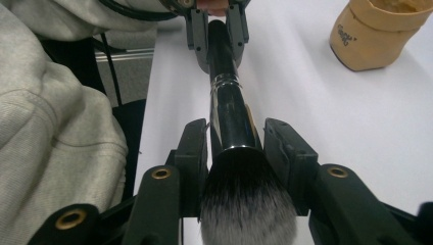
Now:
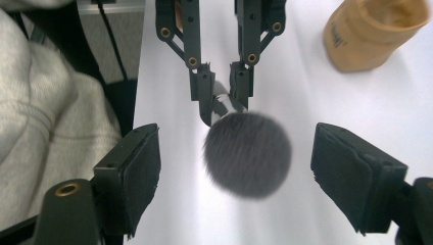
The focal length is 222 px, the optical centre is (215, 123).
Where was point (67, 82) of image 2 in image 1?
[79, 88]
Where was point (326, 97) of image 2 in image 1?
[343, 93]
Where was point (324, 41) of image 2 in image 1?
[332, 46]
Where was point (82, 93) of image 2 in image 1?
[89, 105]
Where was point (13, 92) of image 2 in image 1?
[26, 83]
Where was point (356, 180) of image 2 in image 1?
on the gripper
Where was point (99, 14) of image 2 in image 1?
[107, 62]
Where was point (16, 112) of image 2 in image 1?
[25, 100]
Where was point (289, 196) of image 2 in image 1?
hidden
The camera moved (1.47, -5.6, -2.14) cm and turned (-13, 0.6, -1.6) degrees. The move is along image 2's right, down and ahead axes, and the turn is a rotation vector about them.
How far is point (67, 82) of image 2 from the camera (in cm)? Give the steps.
Same point in image 1: (79, 88)
Lens distortion: small
Without the rotation = (79, 88) rotated by (13, -0.6, 1.6) degrees = (68, 29)
Disparity in y = 29 - 82 = -53 px
Pixels from centre = 29 - 123 = -94 px
Depth = (focal length · move down - pixels from centre · move ahead) / disparity = (222 · (-5.6) - (-94) · (-2.14)) / (-53) = (-1243.2 - 201.16) / (-53) = -1444.36 / (-53) = 27.3 cm
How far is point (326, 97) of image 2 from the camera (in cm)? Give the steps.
Same point in image 1: (343, 93)
Lens distortion: small
Without the rotation = (343, 93) rotated by (13, -0.6, 1.6) degrees = (349, 43)
Disparity in y = 43 - 97 = -54 px
Pixels from centre = 43 - 123 = -80 px
Depth = (focal length · move down - pixels from centre · move ahead) / disparity = (222 · (-5.6) - (-80) · (-2.14)) / (-54) = (-1243.2 - 171.2) / (-54) = -1414.4 / (-54) = 26.2 cm
